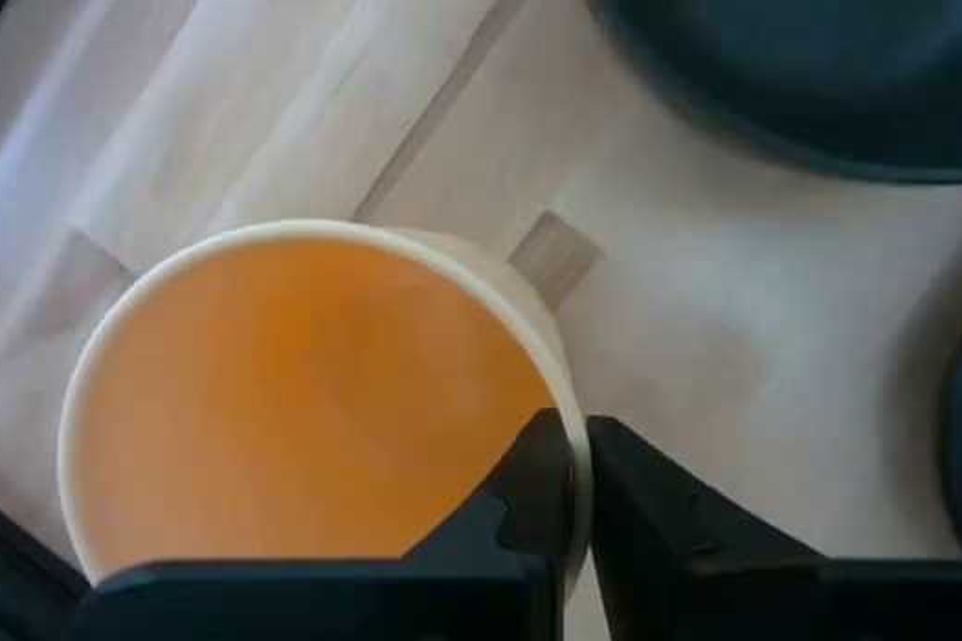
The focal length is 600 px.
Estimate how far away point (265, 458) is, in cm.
14.1
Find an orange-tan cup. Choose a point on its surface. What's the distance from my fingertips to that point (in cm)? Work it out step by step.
Where the fingertips would meet: at (576, 436), depth ~ 11.0 cm
Orange-tan cup: at (318, 373), depth ~ 15.8 cm
Ahead = object depth - fingertip depth = 15.8 - 11.0 = 4.8 cm
Right of the fingertips ~ -6.4 cm
Down from the fingertips ~ -0.8 cm
Distance = sqrt(ahead**2 + right**2 + down**2) = sqrt(4.8**2 + (-6.4)**2 + (-0.8)**2) = 8.0 cm
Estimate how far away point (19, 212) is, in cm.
20.8
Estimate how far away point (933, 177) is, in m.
0.13
